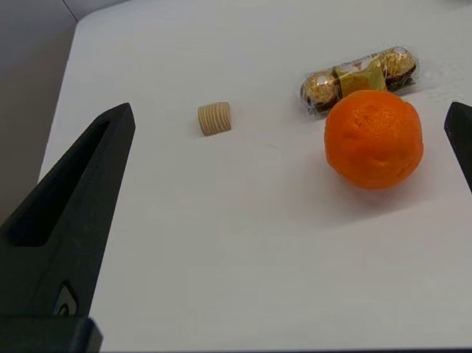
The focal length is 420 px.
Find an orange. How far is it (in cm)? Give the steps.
Pixel: (373, 139)
Edge pixels: (368, 90), (378, 188)
Size in the image = sqrt((378 - 368)^2 + (188 - 90)^2) = 99 px
Actual size: about 7.4 cm
Distance = focal length * actual size / size in the image = 420 * 7.4 / 99 = 31.4 cm
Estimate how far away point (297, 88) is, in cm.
43.8
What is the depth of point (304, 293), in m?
0.30
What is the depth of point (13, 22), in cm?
64.4
